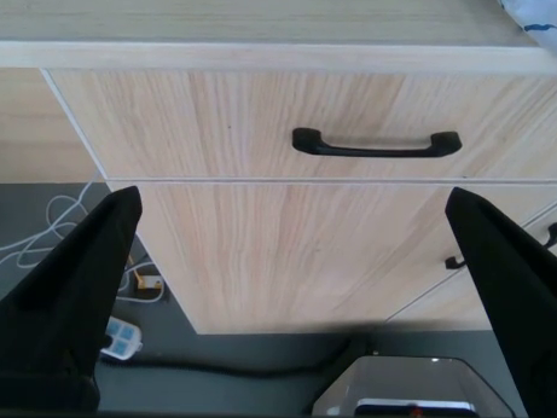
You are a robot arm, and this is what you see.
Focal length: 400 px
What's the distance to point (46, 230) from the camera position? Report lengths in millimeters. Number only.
987

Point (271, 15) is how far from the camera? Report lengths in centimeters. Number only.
22.0

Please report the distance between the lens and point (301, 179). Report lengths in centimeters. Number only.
33.4

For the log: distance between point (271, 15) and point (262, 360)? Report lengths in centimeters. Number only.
82.6

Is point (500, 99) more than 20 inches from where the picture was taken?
no

